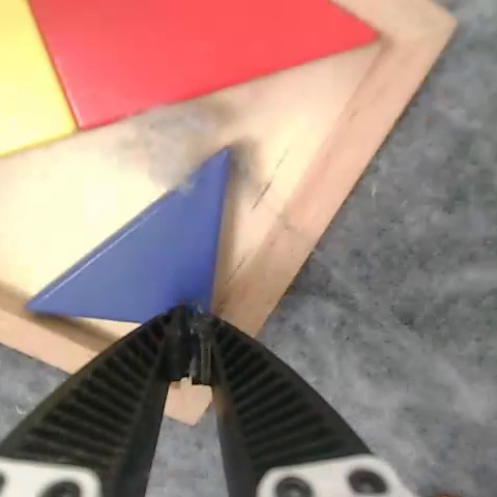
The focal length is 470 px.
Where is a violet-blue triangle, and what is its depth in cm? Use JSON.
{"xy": [149, 260], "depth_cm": 12.4}
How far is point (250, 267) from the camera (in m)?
0.123
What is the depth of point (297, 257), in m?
0.117
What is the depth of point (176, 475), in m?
0.152
